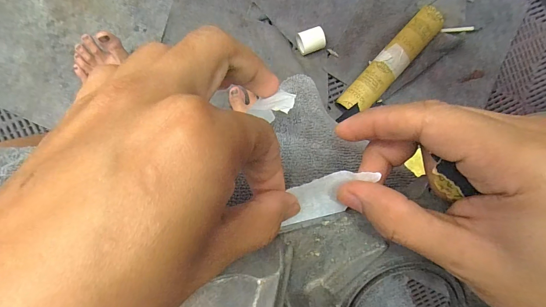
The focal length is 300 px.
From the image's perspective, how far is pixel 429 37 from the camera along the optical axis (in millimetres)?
650

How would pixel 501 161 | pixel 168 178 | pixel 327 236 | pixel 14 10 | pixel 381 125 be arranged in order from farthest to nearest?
pixel 14 10, pixel 327 236, pixel 381 125, pixel 501 161, pixel 168 178

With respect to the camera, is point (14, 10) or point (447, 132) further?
point (14, 10)

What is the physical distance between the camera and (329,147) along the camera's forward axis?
0.18 m

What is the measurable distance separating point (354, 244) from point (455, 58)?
2.373ft

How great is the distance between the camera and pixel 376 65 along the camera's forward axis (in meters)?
0.65

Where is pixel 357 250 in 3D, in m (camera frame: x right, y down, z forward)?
(0.046, 0.053, 0.165)

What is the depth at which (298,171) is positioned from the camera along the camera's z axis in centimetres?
17.6

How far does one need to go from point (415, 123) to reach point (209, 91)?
3.34 inches

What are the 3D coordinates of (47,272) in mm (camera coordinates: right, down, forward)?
(-50, 26, 67)

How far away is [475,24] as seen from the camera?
2.345 ft

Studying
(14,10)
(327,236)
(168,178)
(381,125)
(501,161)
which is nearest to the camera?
(168,178)

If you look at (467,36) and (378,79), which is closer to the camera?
(378,79)

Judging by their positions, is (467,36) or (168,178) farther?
(467,36)

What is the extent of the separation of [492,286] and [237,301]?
0.344ft

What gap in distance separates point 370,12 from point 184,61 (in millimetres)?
668

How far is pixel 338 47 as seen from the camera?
672 millimetres

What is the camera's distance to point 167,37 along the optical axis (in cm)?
62.1

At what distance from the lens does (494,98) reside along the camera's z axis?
74.4 centimetres

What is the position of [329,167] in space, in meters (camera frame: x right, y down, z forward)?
(0.034, 0.009, 0.179)

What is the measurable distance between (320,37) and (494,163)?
0.58 meters

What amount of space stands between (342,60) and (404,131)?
1.940ft

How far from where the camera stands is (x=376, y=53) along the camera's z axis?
66.8 cm
